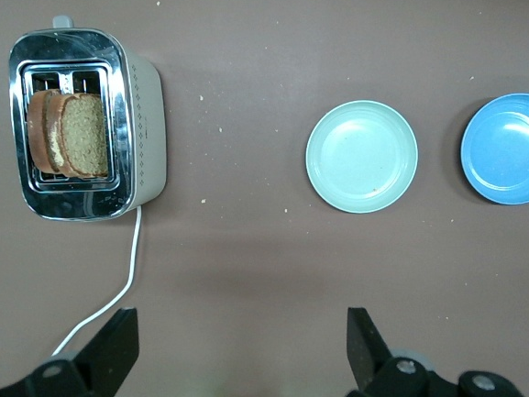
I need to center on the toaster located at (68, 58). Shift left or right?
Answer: left
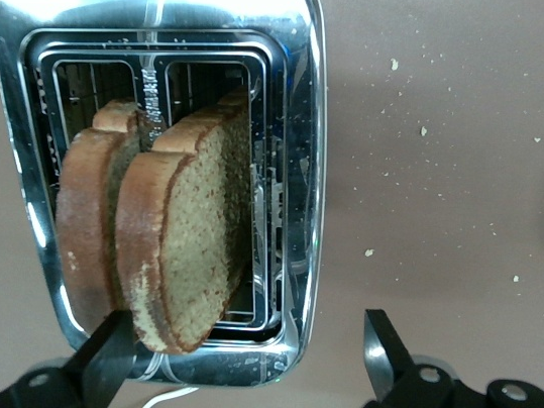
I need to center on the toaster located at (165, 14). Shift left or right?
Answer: left
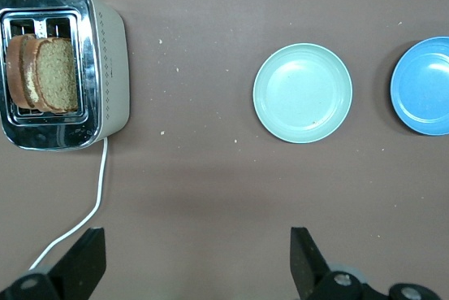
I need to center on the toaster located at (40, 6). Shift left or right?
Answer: left
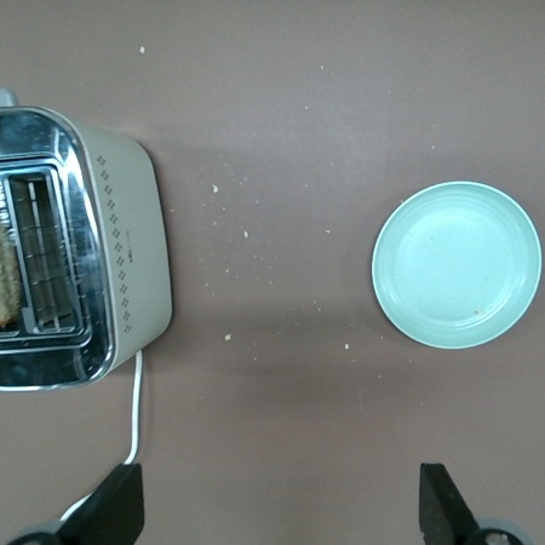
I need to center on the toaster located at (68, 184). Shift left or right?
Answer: left
